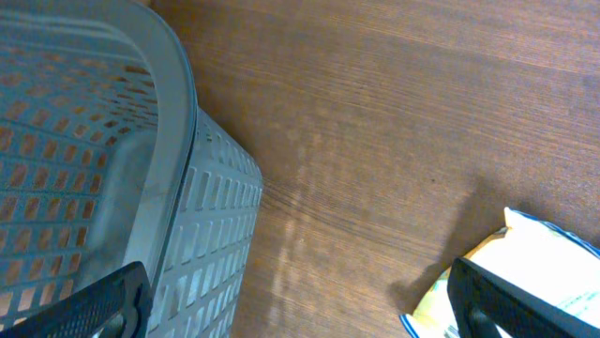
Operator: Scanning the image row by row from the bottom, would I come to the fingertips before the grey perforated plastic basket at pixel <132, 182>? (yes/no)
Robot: yes
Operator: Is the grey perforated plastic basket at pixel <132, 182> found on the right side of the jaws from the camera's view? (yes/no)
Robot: no
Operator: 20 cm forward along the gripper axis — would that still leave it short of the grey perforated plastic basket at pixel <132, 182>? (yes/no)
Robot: yes
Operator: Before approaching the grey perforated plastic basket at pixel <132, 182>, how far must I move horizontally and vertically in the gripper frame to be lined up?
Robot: 24.3 cm left, 13.6 cm down
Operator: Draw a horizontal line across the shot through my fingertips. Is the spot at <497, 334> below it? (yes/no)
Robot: yes
